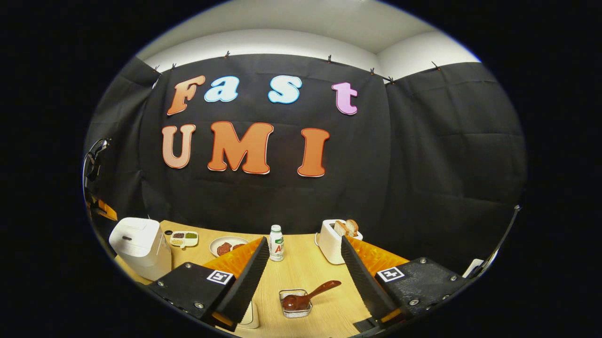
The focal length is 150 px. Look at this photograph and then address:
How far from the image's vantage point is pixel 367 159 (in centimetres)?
89.1

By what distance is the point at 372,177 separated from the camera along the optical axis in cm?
90.2

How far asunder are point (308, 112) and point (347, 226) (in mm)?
694

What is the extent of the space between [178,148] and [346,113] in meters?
1.067

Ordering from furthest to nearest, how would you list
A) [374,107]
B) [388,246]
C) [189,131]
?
[374,107] > [388,246] > [189,131]

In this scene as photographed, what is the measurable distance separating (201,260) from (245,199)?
0.460 m

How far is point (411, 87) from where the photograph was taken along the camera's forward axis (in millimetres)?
665

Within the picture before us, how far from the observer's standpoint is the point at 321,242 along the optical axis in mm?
616

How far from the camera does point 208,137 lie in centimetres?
70.9

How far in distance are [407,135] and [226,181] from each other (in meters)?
1.133

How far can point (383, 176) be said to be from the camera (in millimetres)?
911

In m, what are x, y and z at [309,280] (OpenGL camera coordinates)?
(0.026, -0.437, -0.399)

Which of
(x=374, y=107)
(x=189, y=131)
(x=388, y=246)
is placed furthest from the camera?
(x=374, y=107)

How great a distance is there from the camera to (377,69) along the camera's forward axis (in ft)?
3.157

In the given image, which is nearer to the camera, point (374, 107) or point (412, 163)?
point (412, 163)

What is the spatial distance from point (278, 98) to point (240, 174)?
20.85 inches

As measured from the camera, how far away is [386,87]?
0.905 meters

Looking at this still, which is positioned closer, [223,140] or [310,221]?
[223,140]

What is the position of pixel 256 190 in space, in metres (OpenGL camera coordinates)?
(-0.252, -0.115, -0.791)

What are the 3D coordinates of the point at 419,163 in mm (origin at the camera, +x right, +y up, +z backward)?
(673, 56, -677)

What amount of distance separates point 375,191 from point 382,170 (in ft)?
0.537

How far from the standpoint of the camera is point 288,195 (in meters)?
0.825

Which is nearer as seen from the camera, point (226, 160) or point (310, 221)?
point (226, 160)
